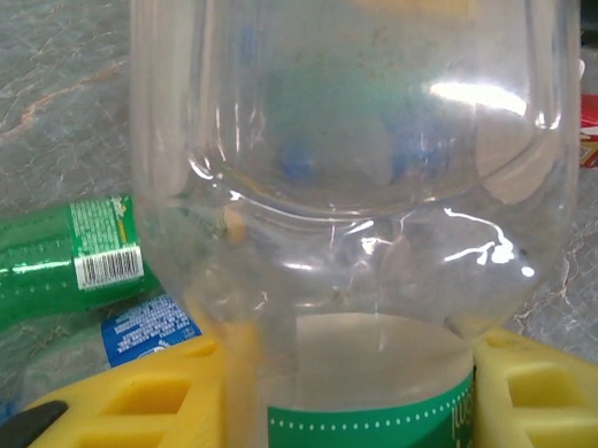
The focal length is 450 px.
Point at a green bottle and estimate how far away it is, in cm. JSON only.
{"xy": [63, 259], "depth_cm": 22.4}
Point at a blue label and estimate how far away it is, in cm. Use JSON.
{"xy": [153, 326], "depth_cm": 22.0}
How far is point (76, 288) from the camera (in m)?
0.227
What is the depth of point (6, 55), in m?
0.354
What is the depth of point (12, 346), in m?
0.250
